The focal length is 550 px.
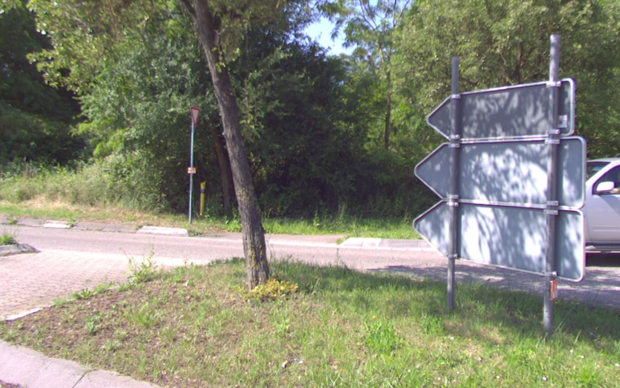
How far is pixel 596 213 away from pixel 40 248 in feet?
31.1

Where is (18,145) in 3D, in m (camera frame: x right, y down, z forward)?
(-12.61, -2.05, 24.46)

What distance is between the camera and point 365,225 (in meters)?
15.1

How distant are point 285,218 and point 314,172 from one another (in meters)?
2.31

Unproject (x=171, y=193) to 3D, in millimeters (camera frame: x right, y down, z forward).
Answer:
(-4618, -52, 18749)

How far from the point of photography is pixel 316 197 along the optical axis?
17.7 meters

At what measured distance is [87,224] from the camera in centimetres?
1449

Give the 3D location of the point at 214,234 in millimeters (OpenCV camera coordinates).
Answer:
(-2283, 931, 13546)

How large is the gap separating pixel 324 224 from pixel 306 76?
5804 millimetres

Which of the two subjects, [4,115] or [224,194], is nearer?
[224,194]

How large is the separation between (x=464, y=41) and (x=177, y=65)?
7765mm

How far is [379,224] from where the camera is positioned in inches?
617

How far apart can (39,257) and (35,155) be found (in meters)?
17.3

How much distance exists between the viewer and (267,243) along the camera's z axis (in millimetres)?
12178

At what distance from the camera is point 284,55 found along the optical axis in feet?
54.1

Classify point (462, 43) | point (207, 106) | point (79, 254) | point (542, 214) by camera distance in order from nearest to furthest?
point (542, 214)
point (79, 254)
point (462, 43)
point (207, 106)

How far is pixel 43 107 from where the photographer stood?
89.5 feet

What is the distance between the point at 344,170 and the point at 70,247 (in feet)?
28.7

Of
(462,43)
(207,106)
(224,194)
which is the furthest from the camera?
(224,194)

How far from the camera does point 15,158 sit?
23.4 m

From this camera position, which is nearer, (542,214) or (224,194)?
(542,214)

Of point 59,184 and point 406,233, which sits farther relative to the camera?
point 59,184

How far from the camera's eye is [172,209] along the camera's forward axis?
57.1 ft
